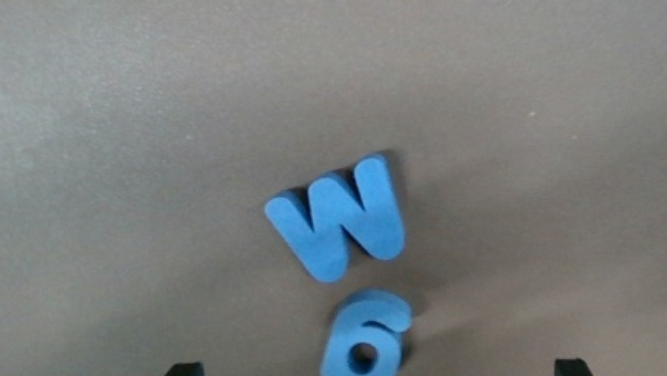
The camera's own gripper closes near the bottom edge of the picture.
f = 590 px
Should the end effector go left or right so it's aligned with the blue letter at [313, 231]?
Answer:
Left.
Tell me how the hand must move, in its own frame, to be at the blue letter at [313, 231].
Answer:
2.1 cm to the left / 3.4 cm up / 2.1 cm forward.
